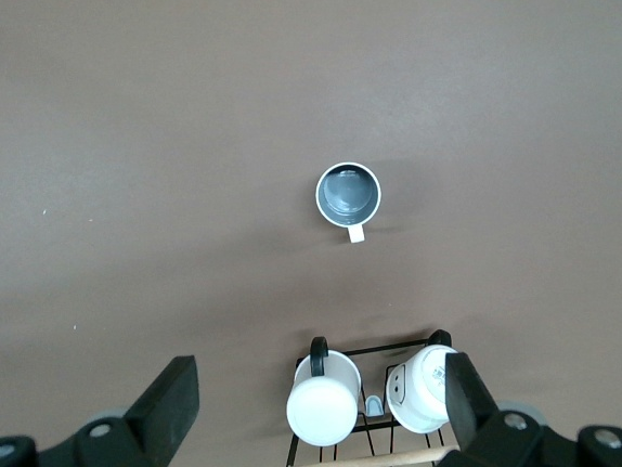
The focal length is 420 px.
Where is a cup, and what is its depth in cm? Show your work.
Pixel: (323, 397)
Endpoints: (312, 445), (337, 352)
Size in pixels = √((337 − 312)² + (445 − 352)²) = 96 px
Actual size ≈ 12.3 cm
Distance = focal length × actual size ÷ size in pixels = 420 × 12.3 ÷ 96 = 53.8 cm
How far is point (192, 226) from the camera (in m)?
0.633
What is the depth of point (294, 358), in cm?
65.9
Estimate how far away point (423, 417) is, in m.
0.510
